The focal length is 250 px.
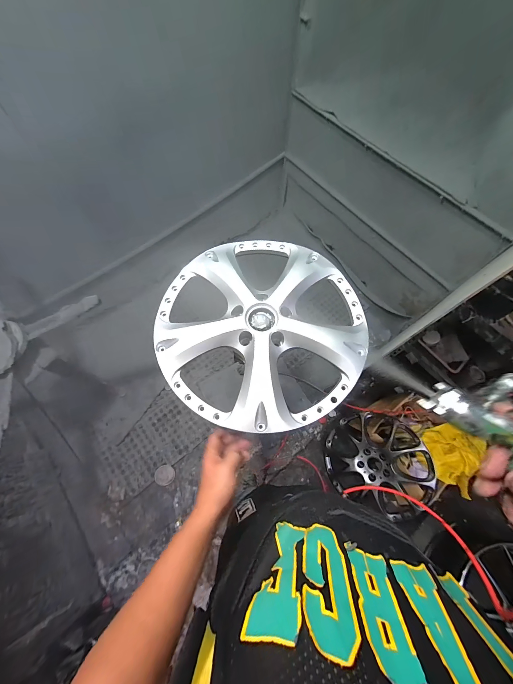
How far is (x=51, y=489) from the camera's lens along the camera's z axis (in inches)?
48.24

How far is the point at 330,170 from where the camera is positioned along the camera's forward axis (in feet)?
4.84

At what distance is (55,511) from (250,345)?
132.7 cm

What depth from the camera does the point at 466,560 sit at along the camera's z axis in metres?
1.11

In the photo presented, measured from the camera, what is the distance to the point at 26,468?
1171 mm

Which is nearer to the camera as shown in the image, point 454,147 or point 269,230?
point 454,147

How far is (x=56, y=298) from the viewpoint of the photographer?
4.865 feet

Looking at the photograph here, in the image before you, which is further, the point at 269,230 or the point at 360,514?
the point at 269,230

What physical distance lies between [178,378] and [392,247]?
1.41m

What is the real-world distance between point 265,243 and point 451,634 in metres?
0.68

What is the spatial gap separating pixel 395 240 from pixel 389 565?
146.8 centimetres

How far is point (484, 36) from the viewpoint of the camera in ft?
3.28

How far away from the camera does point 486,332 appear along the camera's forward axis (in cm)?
87.8

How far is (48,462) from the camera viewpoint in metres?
1.29

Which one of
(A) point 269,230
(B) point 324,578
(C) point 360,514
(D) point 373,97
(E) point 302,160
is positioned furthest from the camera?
(A) point 269,230

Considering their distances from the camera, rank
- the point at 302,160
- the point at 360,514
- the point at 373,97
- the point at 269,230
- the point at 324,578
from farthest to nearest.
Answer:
the point at 269,230 → the point at 302,160 → the point at 373,97 → the point at 360,514 → the point at 324,578

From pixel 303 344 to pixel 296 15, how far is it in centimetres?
153.2

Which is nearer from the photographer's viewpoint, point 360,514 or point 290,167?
point 360,514

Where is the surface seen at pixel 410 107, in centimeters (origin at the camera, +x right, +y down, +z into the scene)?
(77.1, -117.7, 126.8)

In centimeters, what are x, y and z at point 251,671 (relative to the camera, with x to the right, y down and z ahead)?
(-0.3, 22.6, 17.3)

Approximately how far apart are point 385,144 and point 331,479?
6.072ft

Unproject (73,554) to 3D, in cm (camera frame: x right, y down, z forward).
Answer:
(-73.8, 85.8, 102.1)

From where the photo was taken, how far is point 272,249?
656mm
